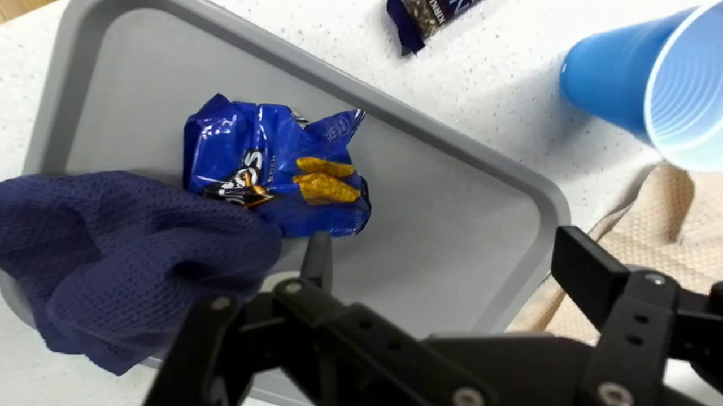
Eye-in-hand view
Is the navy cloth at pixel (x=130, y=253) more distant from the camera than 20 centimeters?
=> Yes.
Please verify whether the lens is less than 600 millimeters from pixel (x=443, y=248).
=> Yes.
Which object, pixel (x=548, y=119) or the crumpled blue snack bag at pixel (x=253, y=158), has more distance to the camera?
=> The farther one is pixel (x=548, y=119).
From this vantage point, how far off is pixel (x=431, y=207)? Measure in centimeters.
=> Depth: 34.9 centimeters.
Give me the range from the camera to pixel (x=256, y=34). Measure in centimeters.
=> 28.0 centimeters, roughly.
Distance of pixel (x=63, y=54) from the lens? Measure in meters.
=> It's 0.274 meters away.
